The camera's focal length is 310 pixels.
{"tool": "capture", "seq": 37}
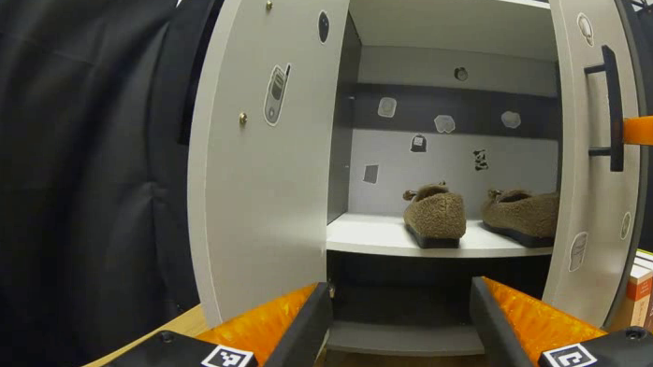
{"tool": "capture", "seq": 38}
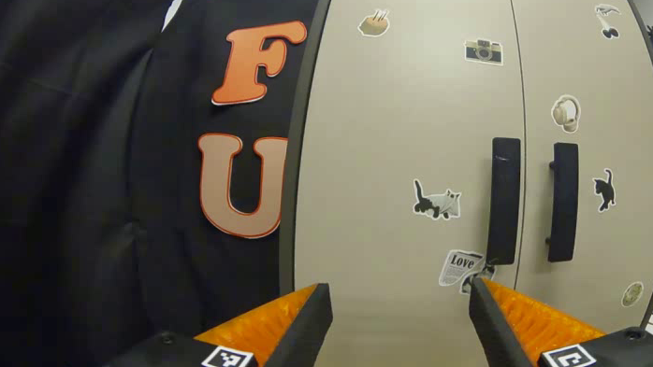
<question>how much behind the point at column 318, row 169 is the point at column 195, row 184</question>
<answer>60.0 centimeters</answer>
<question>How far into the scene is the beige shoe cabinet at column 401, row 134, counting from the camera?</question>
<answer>32.9 centimeters</answer>
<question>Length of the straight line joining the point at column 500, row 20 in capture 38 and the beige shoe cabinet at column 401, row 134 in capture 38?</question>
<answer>24.3 centimeters</answer>
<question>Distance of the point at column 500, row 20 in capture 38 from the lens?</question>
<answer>30.1 centimeters</answer>
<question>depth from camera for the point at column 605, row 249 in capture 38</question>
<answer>25.6 centimeters</answer>
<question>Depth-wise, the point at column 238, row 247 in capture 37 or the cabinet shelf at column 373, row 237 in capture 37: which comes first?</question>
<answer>The point at column 238, row 247 in capture 37</answer>
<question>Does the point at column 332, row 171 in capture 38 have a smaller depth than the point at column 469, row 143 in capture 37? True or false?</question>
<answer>True</answer>
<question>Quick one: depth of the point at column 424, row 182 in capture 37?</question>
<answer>66.0 centimeters</answer>
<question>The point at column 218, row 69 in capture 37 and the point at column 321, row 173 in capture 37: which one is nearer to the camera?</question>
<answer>The point at column 218, row 69 in capture 37</answer>
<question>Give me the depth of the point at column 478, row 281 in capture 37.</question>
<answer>13.6 centimeters</answer>
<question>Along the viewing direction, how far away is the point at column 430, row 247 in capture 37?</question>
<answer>39.1 centimeters</answer>
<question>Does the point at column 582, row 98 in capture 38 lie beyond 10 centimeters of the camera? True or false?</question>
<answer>True</answer>
